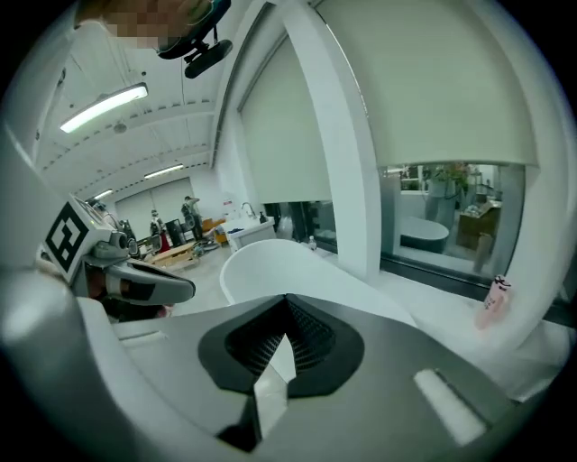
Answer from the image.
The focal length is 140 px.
<question>Tell me how far into the scene the spot at pixel (202, 238) sits, measured from the camera.</question>
<answer>Roughly 446.1 centimeters.</answer>
<question>Which is closest to the camera between the spot at pixel (318, 148) and the spot at pixel (250, 192)?</question>
<answer>Pretty sure it's the spot at pixel (318, 148).</answer>
<question>What is the distance between the camera and the spot at pixel (311, 124)?</question>
<answer>Its depth is about 83.8 centimeters.</answer>
<question>which is deeper the spot at pixel (247, 260) or the spot at pixel (222, 141)</question>
<answer>The spot at pixel (222, 141) is deeper.</answer>
